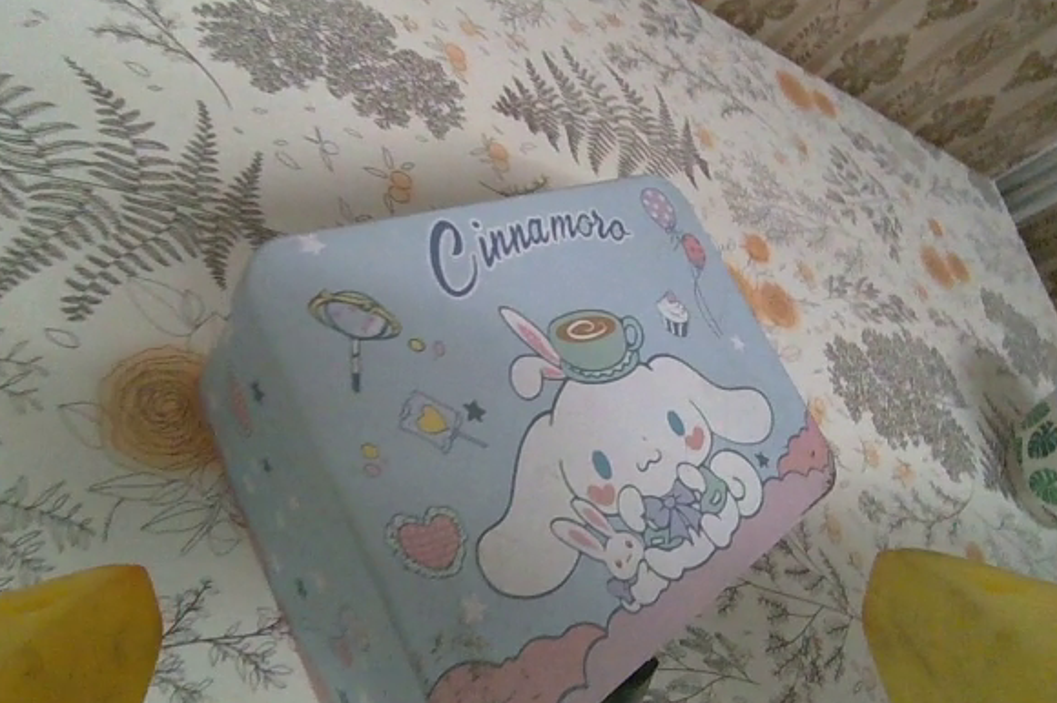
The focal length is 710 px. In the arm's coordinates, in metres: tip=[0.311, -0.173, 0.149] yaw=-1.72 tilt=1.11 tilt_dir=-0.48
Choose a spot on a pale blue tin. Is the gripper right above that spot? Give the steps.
Pale blue tin: at (527, 461)
Going straight down, the gripper lands at: (242, 686)
Offset right in the image ≈ 0.043 m
Offset up in the image ≈ 0.047 m
Image right, in the arm's axes = (cos(yaw), sin(yaw)) = (cos(-1.72), sin(-1.72)) = (-0.149, -0.989)
Image up, in the arm's axes = (-sin(yaw), cos(yaw)) = (0.989, -0.149)
Move = offset right · image right + offset up · image up = 0.043 · (-0.149, -0.989) + 0.047 · (0.989, -0.149) = (0.040, -0.050) m
Target = tip + move = (0.311, -0.173) + (0.040, -0.050) = (0.351, -0.223) m
Length of the move = √(0.040² + (-0.050)²) = 0.064 m
Lined up (within 0.02 m)? 0.064 ≥ 0.02, so no
